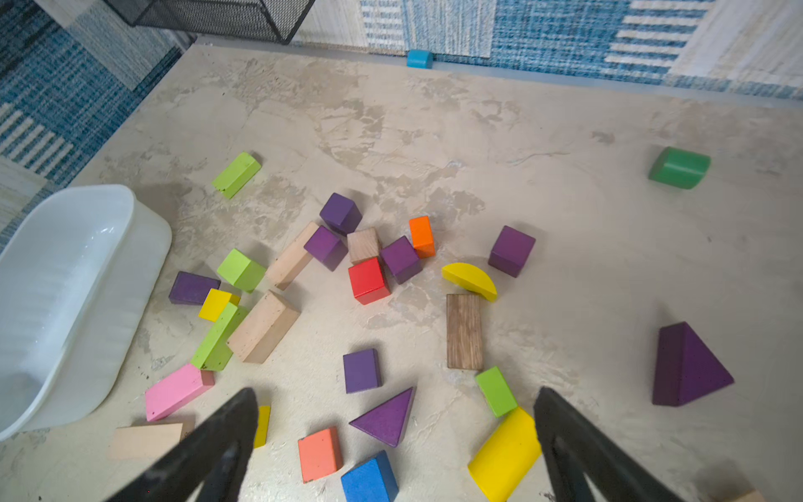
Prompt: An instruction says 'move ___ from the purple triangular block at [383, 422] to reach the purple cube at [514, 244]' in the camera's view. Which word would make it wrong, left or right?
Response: left

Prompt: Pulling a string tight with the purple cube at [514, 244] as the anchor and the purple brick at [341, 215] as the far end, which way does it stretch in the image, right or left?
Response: left

